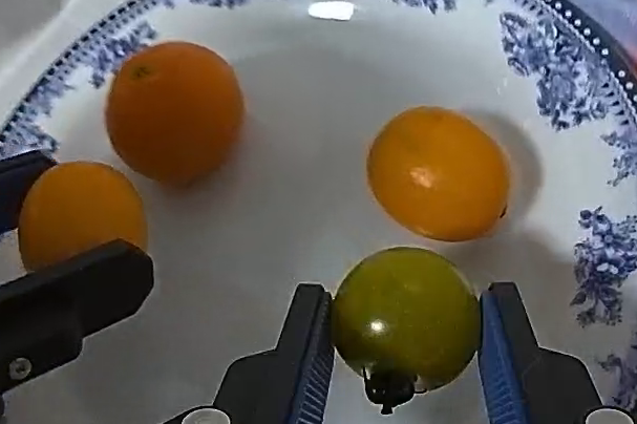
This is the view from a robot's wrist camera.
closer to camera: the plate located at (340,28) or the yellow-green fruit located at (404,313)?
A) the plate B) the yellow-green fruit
B
